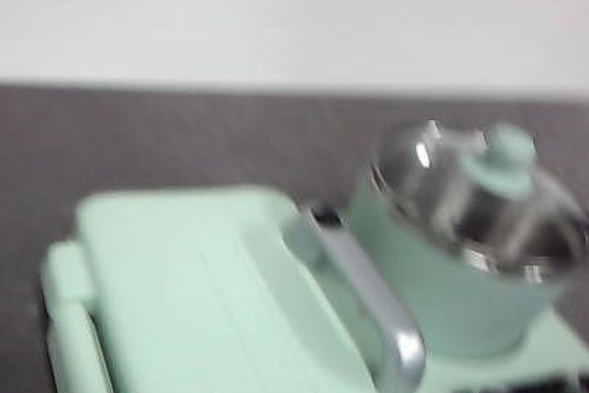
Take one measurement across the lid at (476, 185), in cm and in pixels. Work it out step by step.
True span ~ 14.7 cm
Endpoints: (394, 130), (585, 258)
Span in the image = sqrt((585 - 394)**2 + (258 - 130)**2) = 230 px
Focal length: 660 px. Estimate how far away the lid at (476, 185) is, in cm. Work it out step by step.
Distance = focal length * true span / span in the image = 660 * 14.7 / 230 = 42.2 cm
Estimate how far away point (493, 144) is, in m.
0.421
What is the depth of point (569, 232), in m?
0.449
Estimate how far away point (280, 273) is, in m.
0.430
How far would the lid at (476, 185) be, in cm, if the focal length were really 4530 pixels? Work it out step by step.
Distance = focal length * true span / span in the image = 4530 * 14.7 / 230 = 289.5 cm
